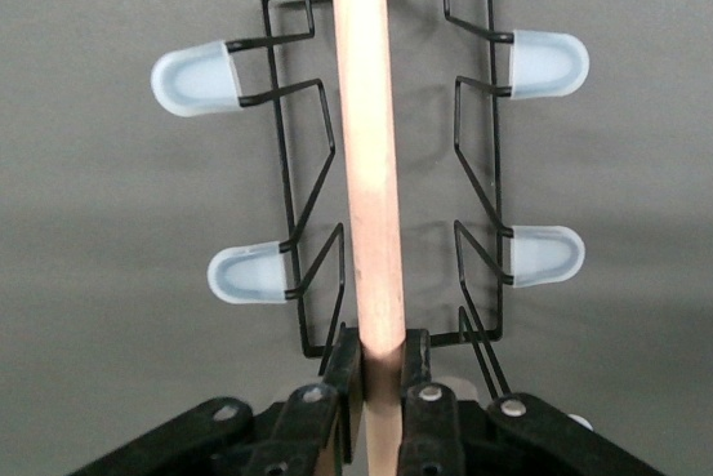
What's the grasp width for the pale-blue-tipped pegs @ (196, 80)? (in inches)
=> 1.0
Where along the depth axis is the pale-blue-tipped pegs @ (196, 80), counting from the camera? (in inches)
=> 5.9
